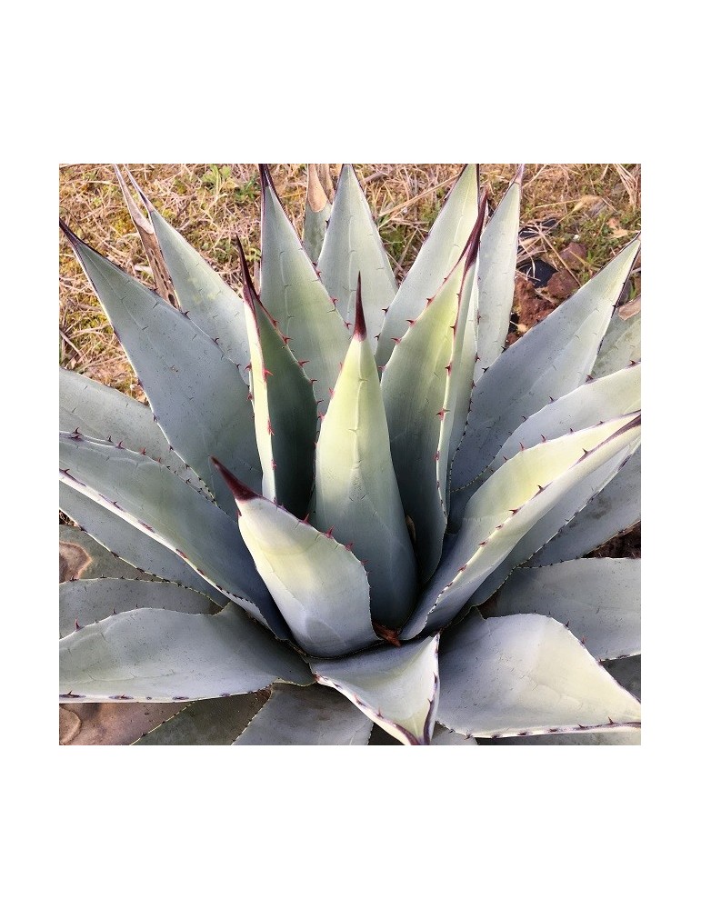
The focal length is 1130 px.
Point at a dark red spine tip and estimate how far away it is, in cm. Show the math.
Location: (475, 234)
Opposite edges: (465, 270), (485, 192)
Size in the image = √((485 − 465)² + (270 − 192)²) = 81 px
True size ≈ 6.3 cm
Depth = focal length × true size / size in the image = 1130 × 6.3 / 81 = 87.9 cm
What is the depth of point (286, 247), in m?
1.050
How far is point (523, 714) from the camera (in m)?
0.934
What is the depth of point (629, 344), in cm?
117.4
